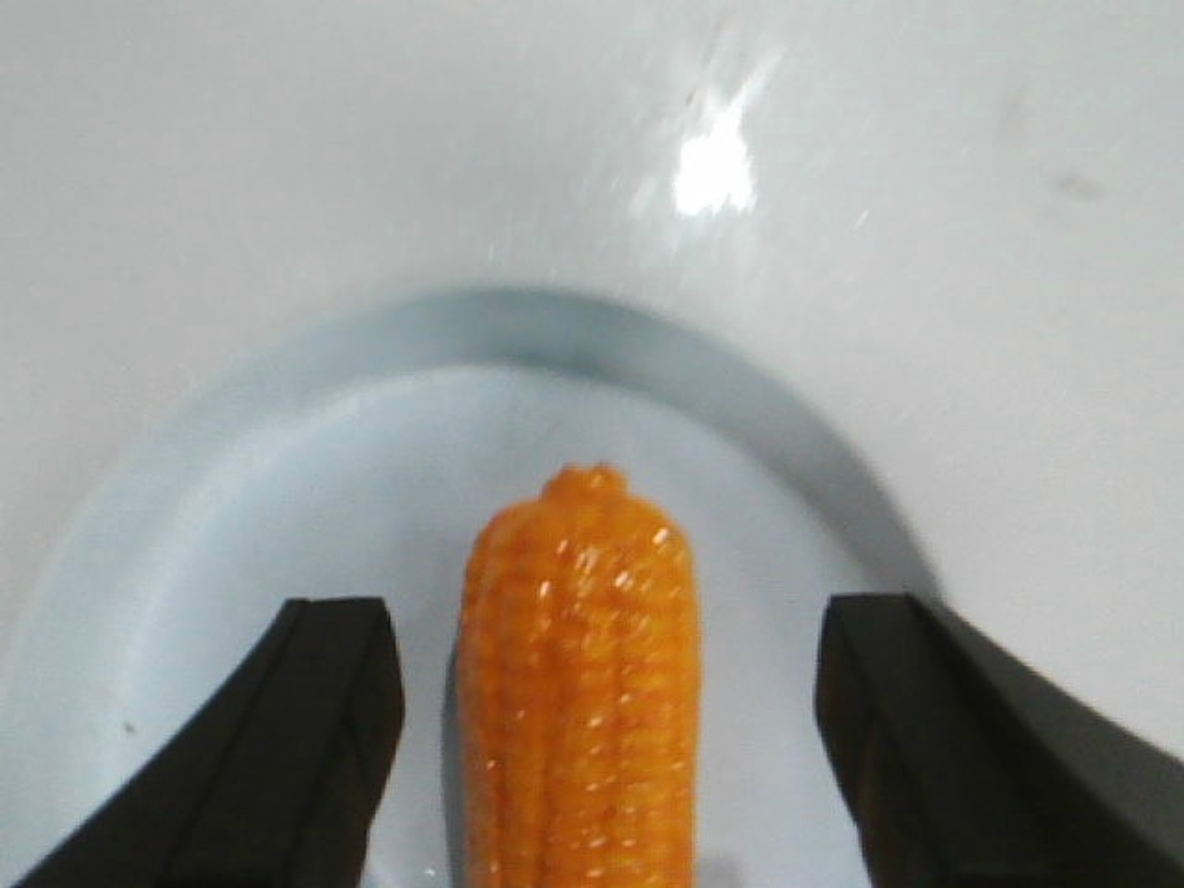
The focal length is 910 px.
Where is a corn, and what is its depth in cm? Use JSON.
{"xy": [578, 655], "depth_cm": 14.2}
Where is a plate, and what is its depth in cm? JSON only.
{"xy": [343, 467], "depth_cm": 19.0}
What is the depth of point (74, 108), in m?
0.204
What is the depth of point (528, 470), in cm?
19.3
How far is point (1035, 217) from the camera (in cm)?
21.1
